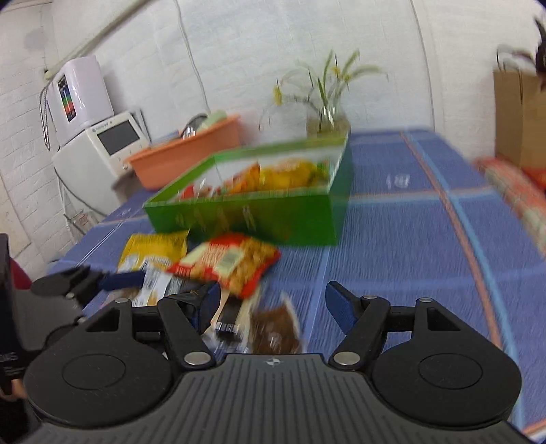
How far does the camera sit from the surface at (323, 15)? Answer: 49.1 centimetres.
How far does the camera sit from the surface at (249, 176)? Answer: 32.3 centimetres.
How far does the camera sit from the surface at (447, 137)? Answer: 56.3 centimetres.
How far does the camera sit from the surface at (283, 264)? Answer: 26.5 centimetres.
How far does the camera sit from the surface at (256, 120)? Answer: 72.1 centimetres.
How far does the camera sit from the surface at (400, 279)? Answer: 20.3 centimetres.
